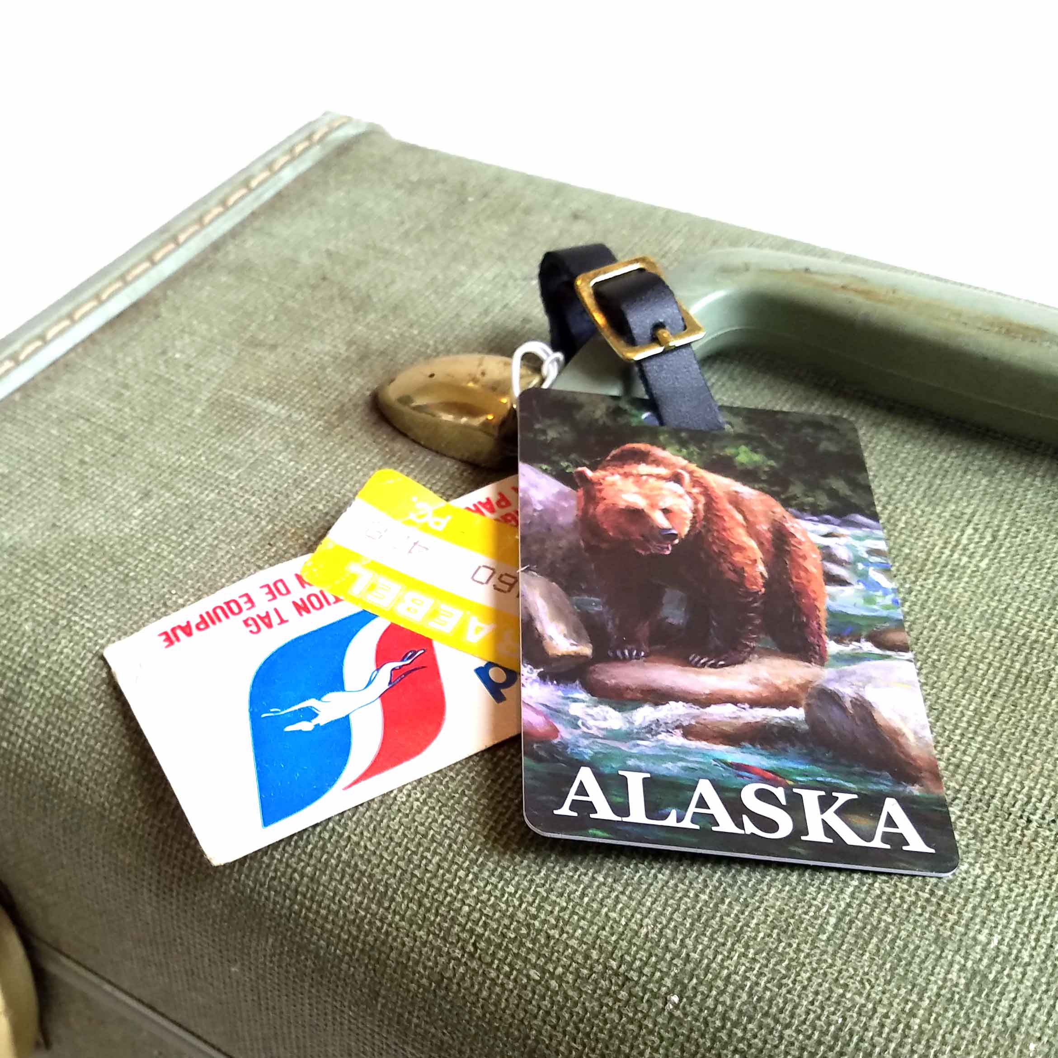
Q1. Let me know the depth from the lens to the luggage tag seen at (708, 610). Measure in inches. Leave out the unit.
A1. 11.8

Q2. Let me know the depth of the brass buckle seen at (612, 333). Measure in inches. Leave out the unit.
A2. 13.1

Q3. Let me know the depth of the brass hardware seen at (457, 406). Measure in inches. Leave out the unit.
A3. 13.5

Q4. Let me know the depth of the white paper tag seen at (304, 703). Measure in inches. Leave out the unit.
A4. 11.6

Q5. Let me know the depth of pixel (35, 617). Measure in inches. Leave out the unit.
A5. 12.3

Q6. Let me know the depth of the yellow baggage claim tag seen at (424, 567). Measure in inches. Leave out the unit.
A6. 12.4

